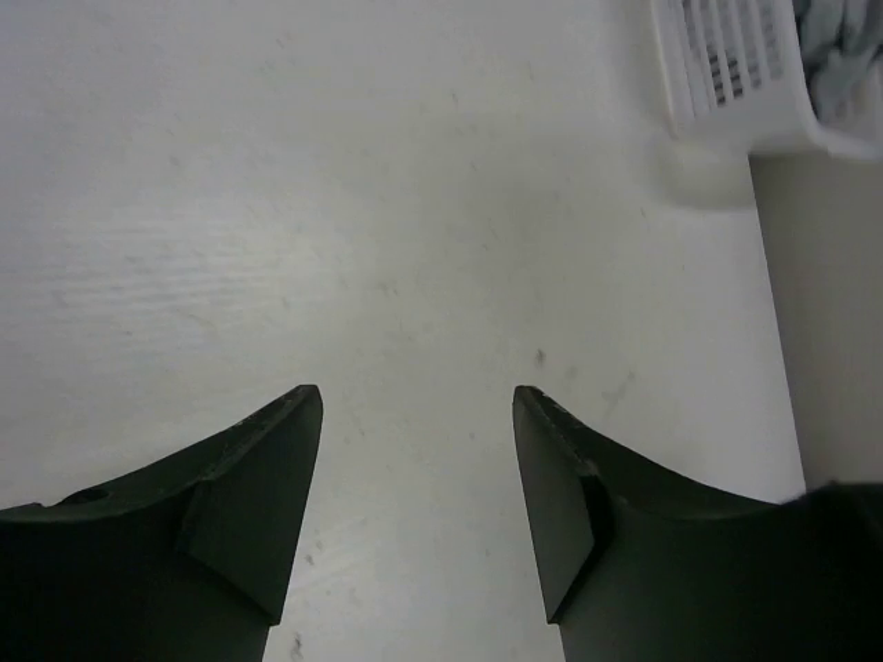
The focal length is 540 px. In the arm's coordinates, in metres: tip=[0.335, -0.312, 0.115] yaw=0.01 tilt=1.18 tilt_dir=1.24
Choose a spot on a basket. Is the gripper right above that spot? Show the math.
Basket: at (737, 93)
Going straight down, the gripper lands at: (271, 411)
Error right in the picture ≈ 0.329 m
Error up in the picture ≈ 0.248 m
Picture right, in the arm's axes = (cos(yaw), sin(yaw)) = (cos(0.01), sin(0.01)) = (1.000, 0.010)
Picture up, in the arm's axes = (-sin(yaw), cos(yaw)) = (-0.010, 1.000)
Move = error right · picture right + error up · picture up = 0.329 · (1.000, 0.010) + 0.248 · (-0.010, 1.000) = (0.327, 0.251) m
Target = tip + move = (0.335, -0.312) + (0.327, 0.251) = (0.662, -0.061) m
Distance to move = √(0.327² + 0.251²) = 0.412 m
Lined up (within 0.02 m)? 0.412 ≥ 0.02, so no
